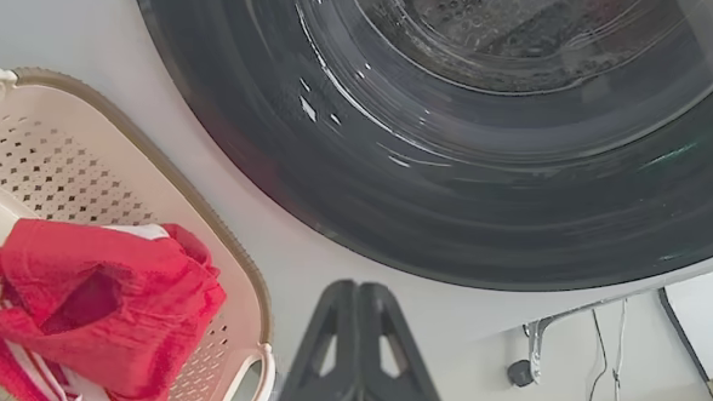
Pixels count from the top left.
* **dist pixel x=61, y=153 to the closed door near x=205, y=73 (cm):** 15
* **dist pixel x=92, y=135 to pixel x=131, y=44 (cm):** 8
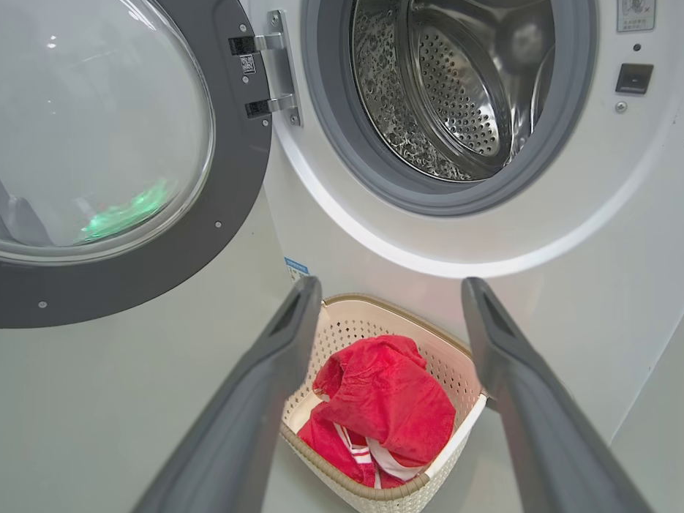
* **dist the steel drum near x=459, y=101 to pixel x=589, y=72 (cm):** 52
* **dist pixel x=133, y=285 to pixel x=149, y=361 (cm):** 37
